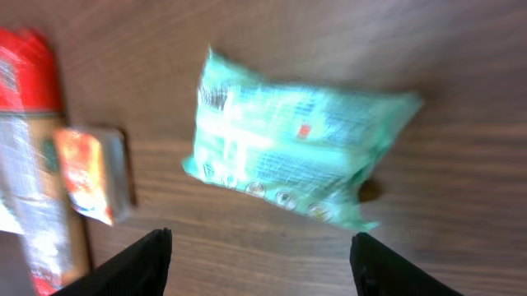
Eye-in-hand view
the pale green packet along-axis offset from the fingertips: 5.5 centimetres
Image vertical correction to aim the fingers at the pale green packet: Up
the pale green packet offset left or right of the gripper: 1.6 centimetres right
